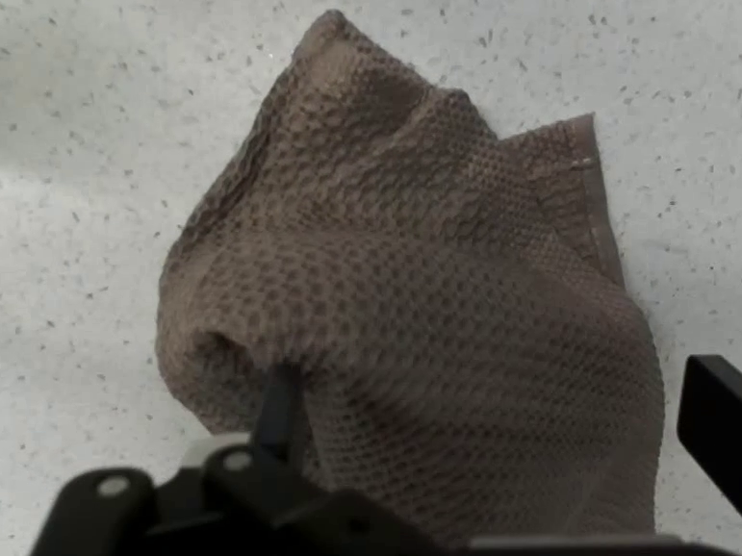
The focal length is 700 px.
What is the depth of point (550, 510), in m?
0.227
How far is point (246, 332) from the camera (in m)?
0.173
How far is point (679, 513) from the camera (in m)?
0.304
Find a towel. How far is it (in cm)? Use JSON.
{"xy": [395, 259], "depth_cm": 19.6}
